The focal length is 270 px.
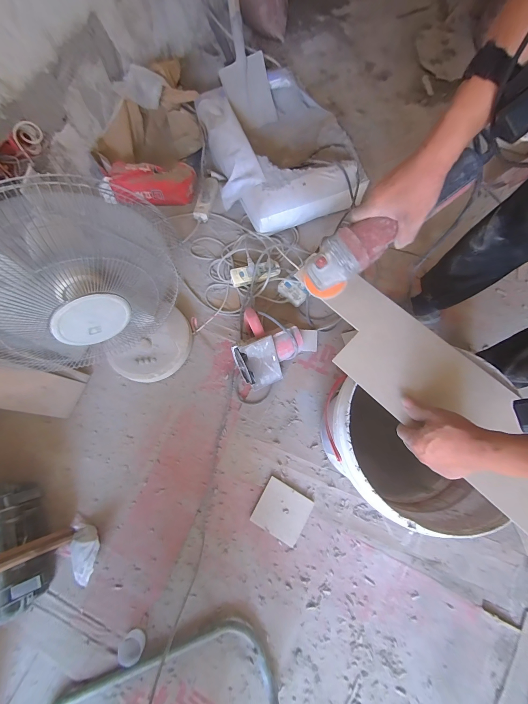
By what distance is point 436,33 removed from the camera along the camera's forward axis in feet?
3.917

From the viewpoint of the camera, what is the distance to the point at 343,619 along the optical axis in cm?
63.8

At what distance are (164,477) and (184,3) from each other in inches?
66.61

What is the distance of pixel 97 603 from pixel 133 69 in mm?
1511

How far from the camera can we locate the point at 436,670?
23.16 inches

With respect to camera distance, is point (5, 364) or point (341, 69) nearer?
point (5, 364)

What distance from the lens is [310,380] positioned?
821 millimetres

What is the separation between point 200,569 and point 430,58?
2048mm

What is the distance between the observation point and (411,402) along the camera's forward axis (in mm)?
430

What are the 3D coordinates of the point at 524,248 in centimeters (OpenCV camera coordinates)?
(48.6, -19.3, 51.3)

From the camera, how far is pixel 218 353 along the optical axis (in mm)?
858

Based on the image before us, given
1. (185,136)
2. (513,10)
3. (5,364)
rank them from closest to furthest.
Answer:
(513,10), (5,364), (185,136)

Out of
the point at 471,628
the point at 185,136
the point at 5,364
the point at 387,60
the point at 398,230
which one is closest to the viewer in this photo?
the point at 398,230

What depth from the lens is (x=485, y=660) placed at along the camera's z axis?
1.937ft

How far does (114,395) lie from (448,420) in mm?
828

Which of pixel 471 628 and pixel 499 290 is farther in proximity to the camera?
pixel 499 290

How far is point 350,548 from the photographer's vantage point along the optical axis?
684mm

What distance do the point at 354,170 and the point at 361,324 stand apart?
657 mm

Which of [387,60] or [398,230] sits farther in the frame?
[387,60]

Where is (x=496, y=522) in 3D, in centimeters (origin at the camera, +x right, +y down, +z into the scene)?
(33.6, 24.5, 39.6)

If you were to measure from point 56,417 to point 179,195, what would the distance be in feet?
2.713

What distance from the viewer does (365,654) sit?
0.616m

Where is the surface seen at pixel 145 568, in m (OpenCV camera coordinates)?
(-0.298, 0.545, 0.691)
